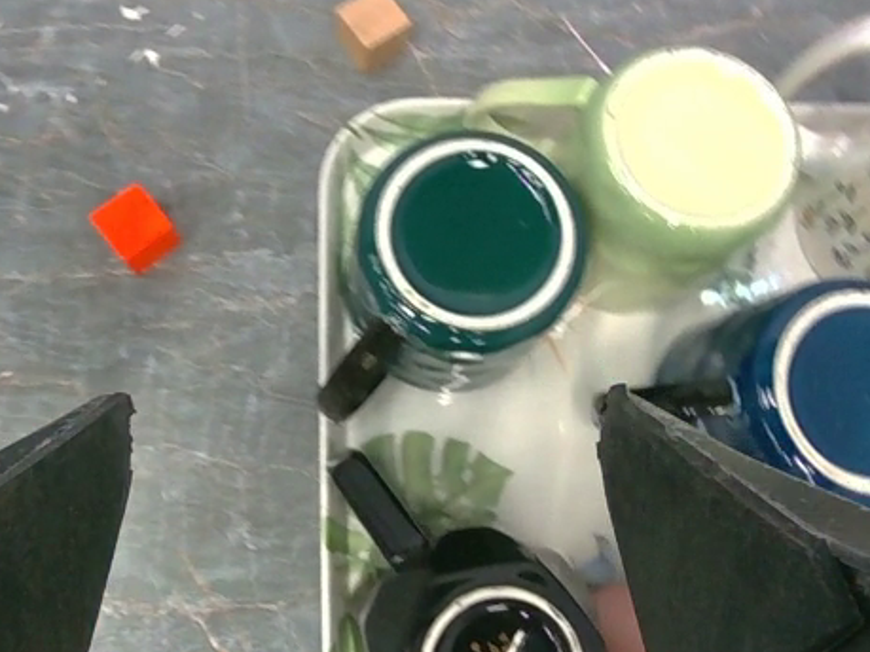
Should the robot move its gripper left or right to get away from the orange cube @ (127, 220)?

Right.

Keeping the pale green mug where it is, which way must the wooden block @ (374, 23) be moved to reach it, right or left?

Right.

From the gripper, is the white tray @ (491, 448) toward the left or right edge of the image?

Right.

